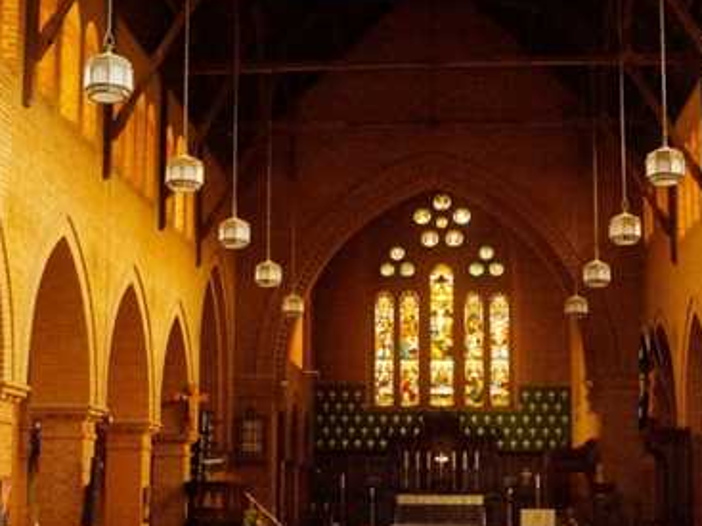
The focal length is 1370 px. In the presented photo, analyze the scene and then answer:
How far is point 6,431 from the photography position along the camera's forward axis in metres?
15.2

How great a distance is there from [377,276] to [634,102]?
10062 mm

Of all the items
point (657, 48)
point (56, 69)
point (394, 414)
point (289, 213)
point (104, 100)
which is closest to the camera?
point (104, 100)

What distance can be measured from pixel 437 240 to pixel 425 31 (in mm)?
7791

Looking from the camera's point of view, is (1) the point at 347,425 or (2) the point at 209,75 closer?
(2) the point at 209,75

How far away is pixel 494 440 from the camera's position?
33.6m

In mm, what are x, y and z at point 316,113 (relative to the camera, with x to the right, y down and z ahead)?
(-734, -3159, 29351)

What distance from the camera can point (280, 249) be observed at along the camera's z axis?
29.2 meters

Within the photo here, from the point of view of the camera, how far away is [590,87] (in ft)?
91.6

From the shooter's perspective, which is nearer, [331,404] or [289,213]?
[289,213]

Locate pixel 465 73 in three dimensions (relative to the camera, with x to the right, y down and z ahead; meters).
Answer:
(2.44, -4.01, 29.38)

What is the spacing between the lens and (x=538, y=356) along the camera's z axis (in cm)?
3509

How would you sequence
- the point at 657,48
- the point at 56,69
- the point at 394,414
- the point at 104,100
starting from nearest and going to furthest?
the point at 104,100 → the point at 56,69 → the point at 657,48 → the point at 394,414

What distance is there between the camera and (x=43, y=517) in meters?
18.1

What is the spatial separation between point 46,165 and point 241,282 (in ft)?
43.7

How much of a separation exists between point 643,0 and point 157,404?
10.9 metres

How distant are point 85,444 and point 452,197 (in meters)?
18.7

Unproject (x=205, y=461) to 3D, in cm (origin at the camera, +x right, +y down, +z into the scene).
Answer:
(-273, 373, 2557)

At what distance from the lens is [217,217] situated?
92.0ft

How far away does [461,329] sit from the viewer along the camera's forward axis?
35.4m

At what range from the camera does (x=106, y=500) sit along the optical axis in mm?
21542

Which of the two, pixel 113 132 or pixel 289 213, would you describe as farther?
pixel 289 213

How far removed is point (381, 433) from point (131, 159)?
1467cm
